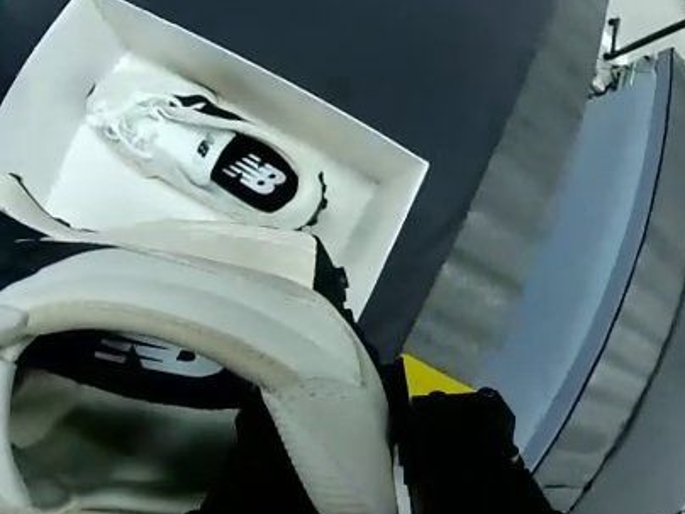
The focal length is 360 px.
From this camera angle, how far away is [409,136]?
15.78 inches

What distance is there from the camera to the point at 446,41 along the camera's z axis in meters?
0.397

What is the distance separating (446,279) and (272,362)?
0.377 meters

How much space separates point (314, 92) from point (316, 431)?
38.4 cm

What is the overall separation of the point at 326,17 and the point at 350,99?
0.117m

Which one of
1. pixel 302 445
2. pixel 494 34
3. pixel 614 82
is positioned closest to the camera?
pixel 302 445

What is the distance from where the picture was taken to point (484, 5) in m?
0.401

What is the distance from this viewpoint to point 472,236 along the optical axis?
1.384 feet

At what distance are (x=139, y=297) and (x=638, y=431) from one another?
943 millimetres

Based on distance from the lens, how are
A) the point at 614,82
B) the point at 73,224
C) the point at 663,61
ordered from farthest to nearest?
the point at 614,82 > the point at 663,61 > the point at 73,224

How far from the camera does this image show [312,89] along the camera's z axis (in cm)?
37.8

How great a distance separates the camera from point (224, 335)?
0.072 meters

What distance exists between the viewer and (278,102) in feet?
0.992

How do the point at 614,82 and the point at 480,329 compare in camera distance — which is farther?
the point at 614,82

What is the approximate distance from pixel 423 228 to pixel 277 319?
354 mm

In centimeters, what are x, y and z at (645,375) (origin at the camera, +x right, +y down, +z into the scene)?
(61.7, 27.3, 51.9)

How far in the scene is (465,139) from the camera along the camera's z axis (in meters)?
0.412

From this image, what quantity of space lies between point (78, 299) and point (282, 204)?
282 mm

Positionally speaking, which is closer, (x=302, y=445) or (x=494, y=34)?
(x=302, y=445)

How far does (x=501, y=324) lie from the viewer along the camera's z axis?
1.448 ft

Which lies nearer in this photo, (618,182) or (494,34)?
(494,34)

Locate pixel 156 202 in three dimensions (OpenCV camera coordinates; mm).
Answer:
(-210, -56, 361)

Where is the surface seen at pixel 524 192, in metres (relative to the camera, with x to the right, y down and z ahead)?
(0.244, -0.083, 0.431)
